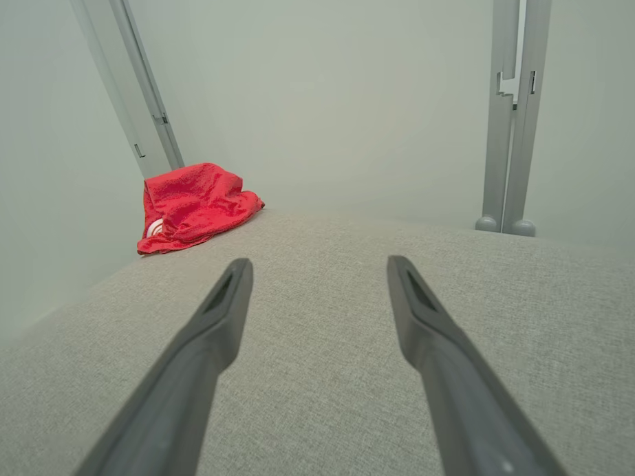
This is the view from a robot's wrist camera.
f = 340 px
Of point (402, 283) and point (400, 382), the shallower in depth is point (402, 283).
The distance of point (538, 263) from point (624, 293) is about 69 millimetres.
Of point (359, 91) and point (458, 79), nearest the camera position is point (458, 79).
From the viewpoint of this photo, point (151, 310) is 365 millimetres away.
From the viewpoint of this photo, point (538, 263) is 327 millimetres away.
